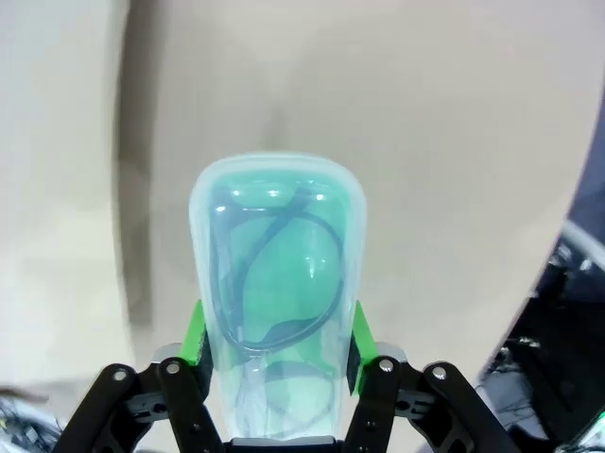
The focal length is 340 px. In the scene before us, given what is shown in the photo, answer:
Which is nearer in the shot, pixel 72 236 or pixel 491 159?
pixel 72 236

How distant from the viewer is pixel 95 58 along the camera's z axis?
5.06 inches

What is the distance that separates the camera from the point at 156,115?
7.18 inches

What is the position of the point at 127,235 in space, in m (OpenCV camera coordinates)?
(-0.121, 0.002, 0.216)

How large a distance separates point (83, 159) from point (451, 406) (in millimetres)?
191

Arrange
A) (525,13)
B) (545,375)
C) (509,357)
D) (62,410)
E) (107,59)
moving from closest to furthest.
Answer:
(107,59), (525,13), (62,410), (545,375), (509,357)

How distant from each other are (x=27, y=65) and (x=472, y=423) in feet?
0.738

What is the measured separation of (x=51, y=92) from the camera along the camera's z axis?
0.124 metres

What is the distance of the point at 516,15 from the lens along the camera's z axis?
6.12 inches

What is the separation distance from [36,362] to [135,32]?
0.230 meters

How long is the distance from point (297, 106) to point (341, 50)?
4.1 cm

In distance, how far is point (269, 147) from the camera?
0.636 feet

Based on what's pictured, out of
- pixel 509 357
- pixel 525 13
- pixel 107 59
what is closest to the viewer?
pixel 107 59

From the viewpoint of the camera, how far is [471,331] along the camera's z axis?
10.35 inches

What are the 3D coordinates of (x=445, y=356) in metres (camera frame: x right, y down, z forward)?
(0.127, 0.110, 0.275)

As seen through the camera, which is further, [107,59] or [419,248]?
[419,248]

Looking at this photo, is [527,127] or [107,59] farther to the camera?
[527,127]

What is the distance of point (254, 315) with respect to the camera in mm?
121

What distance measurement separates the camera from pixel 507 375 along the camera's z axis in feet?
4.955

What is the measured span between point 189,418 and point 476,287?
0.769ft

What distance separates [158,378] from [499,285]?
25.3 centimetres

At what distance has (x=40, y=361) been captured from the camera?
0.591 feet

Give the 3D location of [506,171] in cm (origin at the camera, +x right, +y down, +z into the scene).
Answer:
(13.8, -4.2, 20.3)
